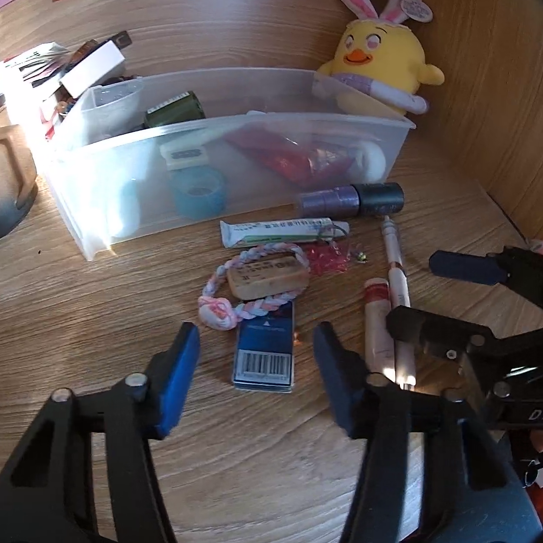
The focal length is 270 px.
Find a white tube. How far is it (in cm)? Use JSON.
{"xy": [379, 353], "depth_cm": 11.8}
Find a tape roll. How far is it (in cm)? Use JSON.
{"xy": [198, 187], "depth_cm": 15.3}
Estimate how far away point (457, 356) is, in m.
0.084
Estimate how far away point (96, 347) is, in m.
0.118
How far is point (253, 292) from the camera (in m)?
0.133
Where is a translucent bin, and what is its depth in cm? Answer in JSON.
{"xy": [309, 134], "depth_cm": 14.9}
